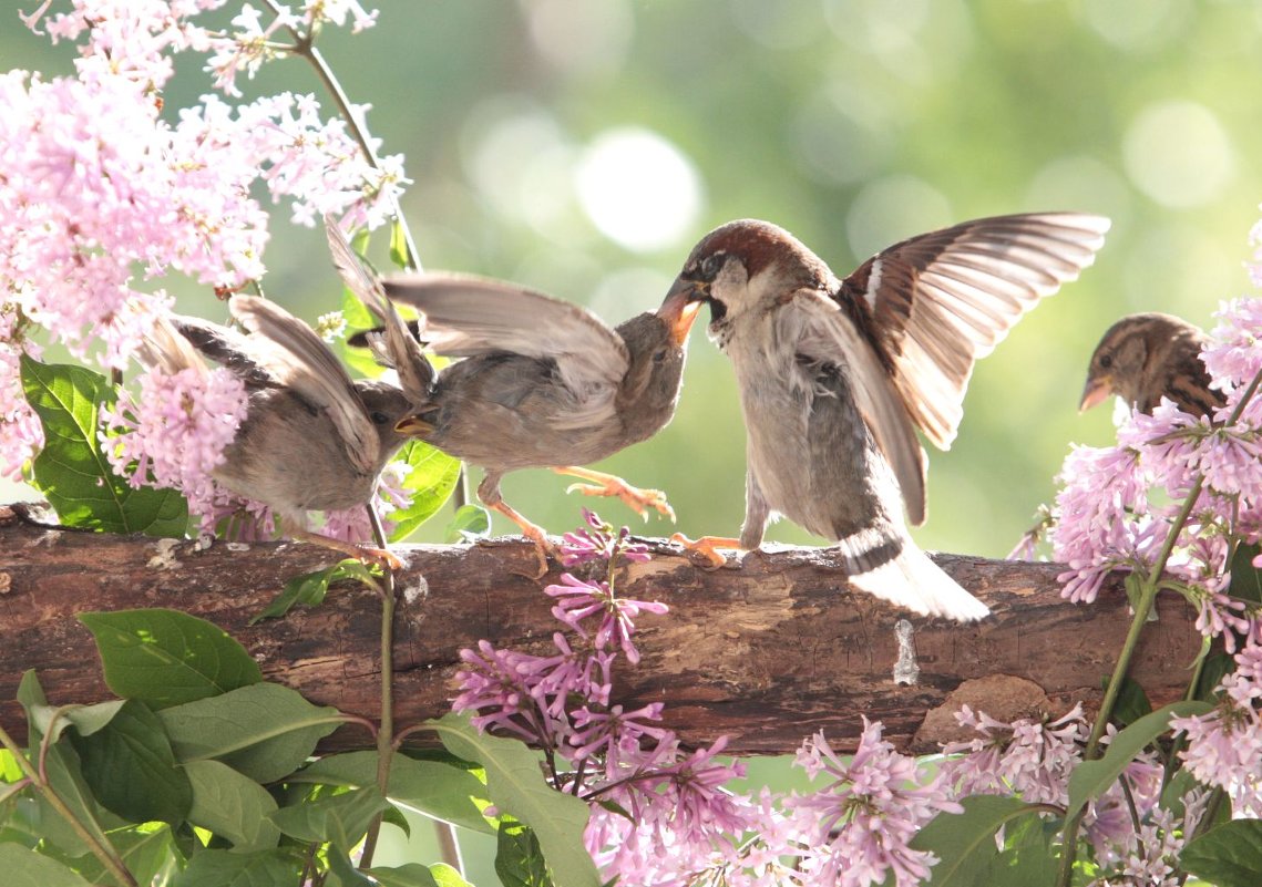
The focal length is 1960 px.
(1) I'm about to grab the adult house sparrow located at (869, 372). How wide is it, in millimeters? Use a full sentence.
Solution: Side to side, the width of the adult house sparrow located at (869, 372) is about 126 millimeters.
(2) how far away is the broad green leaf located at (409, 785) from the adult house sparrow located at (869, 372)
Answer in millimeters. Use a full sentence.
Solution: From the adult house sparrow located at (869, 372) to the broad green leaf located at (409, 785) it is 179 millimeters.
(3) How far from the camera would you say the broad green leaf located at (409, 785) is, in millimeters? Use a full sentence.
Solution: Seen from the camera, the broad green leaf located at (409, 785) lies at a depth of 558 millimeters.
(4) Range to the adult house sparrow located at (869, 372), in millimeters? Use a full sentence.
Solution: The camera's distance to the adult house sparrow located at (869, 372) comes out to 578 millimeters.
